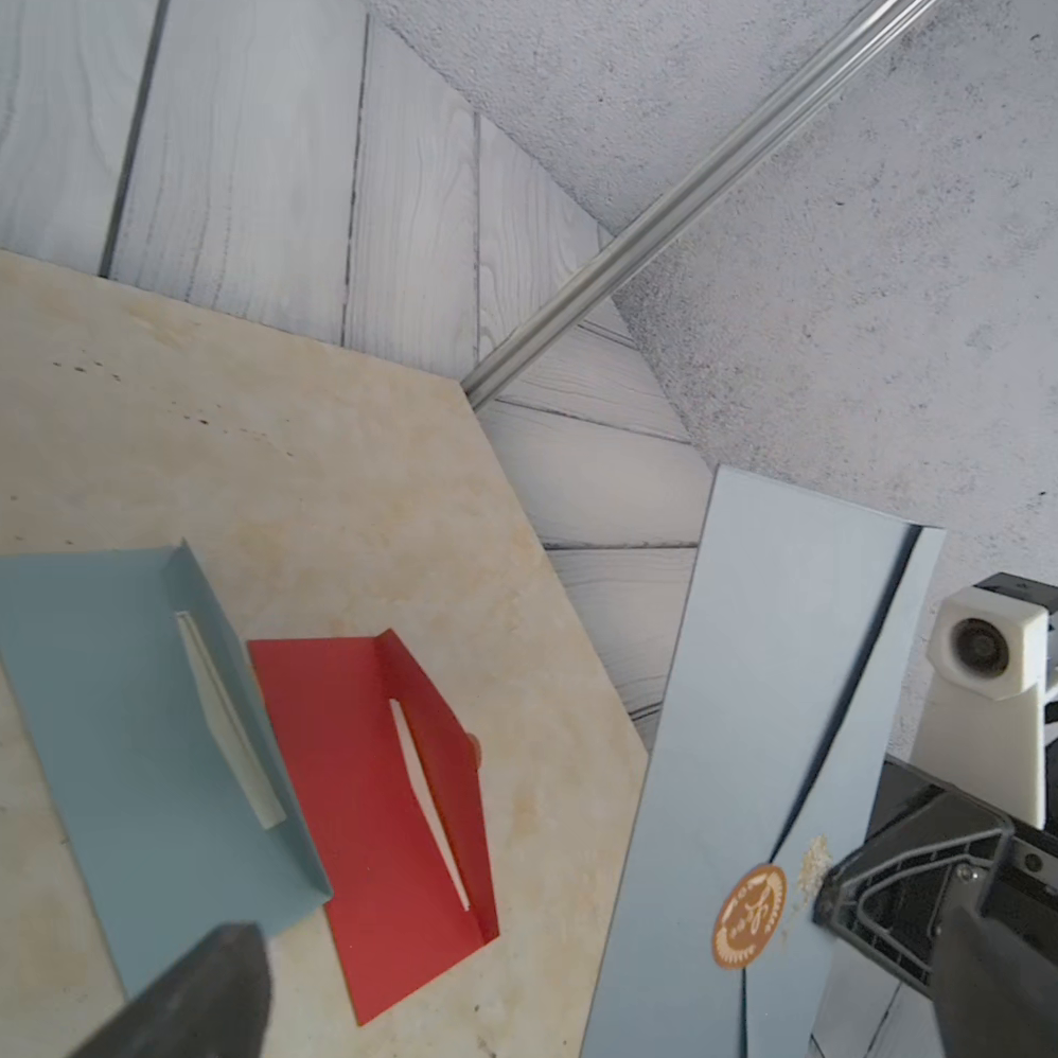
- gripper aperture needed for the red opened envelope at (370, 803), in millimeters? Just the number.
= 111
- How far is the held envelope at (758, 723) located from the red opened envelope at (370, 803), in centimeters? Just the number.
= 35.9
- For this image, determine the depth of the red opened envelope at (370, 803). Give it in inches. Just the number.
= 18.2
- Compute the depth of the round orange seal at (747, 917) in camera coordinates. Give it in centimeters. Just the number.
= 19.3
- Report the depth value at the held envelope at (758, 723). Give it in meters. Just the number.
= 0.177
